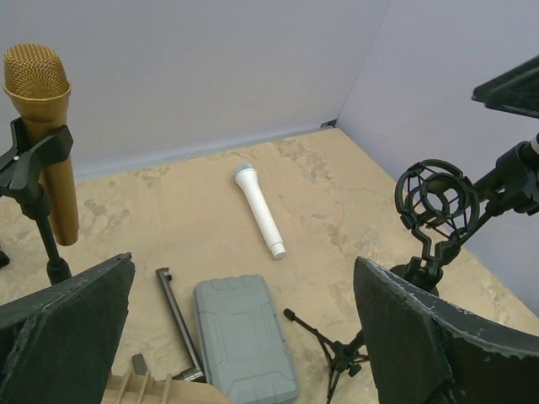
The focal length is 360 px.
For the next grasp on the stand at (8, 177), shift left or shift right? left
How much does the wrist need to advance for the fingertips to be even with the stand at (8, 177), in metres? 0.136 m
